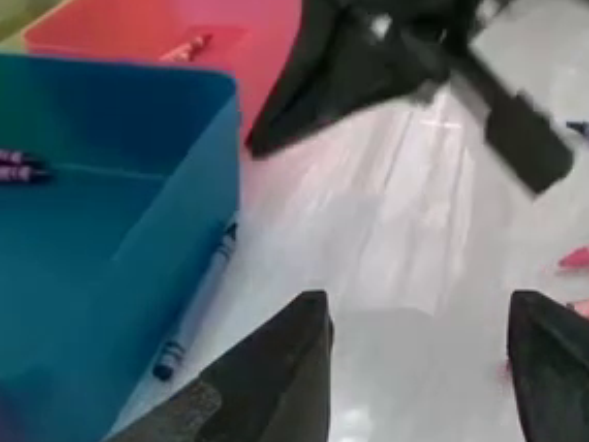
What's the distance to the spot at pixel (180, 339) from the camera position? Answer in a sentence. From where the picture was taken, the spot at pixel (180, 339) is about 30.0 centimeters away.
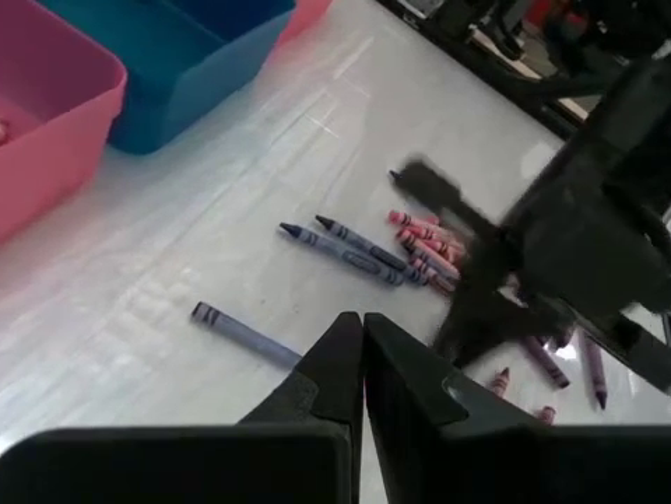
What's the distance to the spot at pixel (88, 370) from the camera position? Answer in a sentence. From where the picture was taken, the spot at pixel (88, 370) is about 19.8 centimeters away.
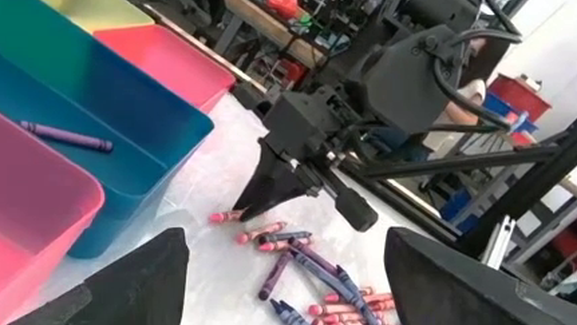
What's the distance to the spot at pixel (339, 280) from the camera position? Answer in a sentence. From where the picture was taken, the spot at pixel (339, 280) is about 44.6 centimeters away.
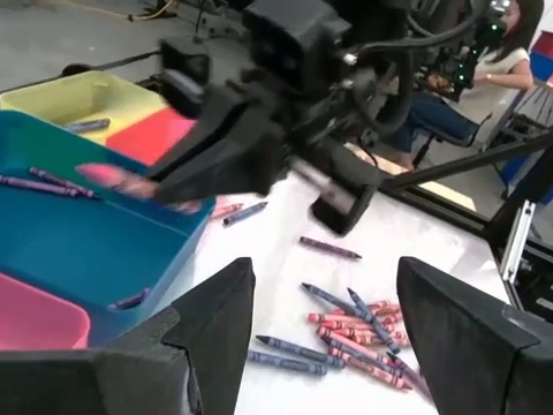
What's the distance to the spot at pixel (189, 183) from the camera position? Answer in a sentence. From where the picture was taken, the spot at pixel (189, 183) is about 22.4 centimeters away.
